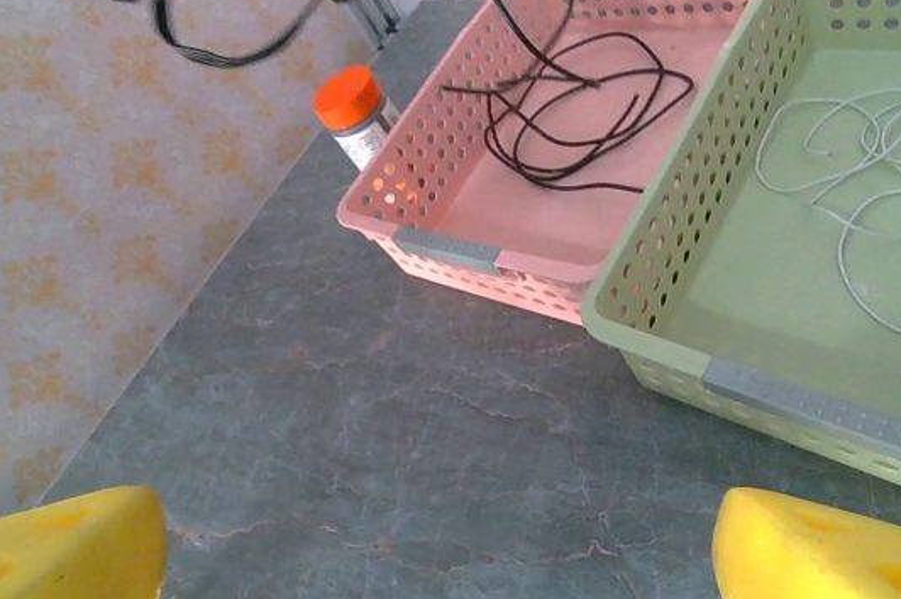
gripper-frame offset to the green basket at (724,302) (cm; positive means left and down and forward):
(-15.7, 10.2, 25.1)
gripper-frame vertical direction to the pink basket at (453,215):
down
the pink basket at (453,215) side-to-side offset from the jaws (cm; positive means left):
-1.0
